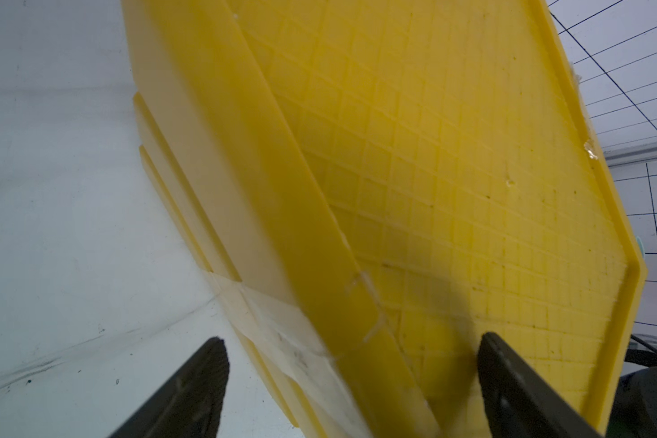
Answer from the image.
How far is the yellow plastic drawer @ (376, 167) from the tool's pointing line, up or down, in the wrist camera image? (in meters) 0.050 metres up
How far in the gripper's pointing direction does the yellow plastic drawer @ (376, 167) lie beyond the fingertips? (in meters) Approx. 0.016 metres
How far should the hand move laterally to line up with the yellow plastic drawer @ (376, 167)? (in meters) 0.009 metres right
